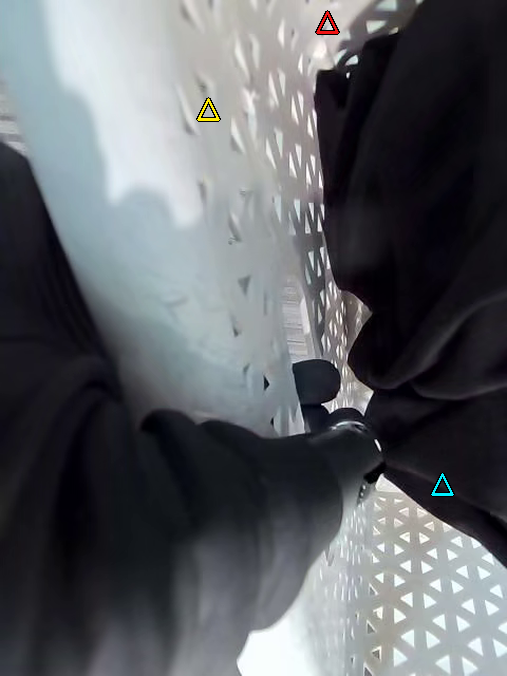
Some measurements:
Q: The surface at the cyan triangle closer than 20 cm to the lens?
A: Yes
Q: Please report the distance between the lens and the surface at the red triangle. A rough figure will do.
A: 15 cm
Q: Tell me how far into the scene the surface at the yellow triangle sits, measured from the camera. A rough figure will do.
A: 6 cm
